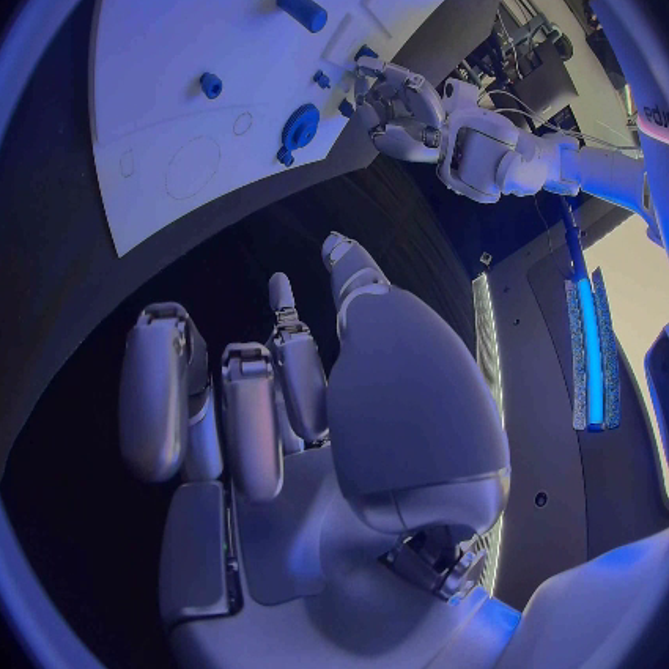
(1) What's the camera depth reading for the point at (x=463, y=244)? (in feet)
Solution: Somewhere near 7 feet.
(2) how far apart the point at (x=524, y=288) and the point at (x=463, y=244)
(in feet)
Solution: Around 3 feet.
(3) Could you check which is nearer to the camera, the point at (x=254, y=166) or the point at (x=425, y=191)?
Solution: the point at (x=254, y=166)
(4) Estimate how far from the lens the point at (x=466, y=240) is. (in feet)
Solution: Approximately 7 feet.
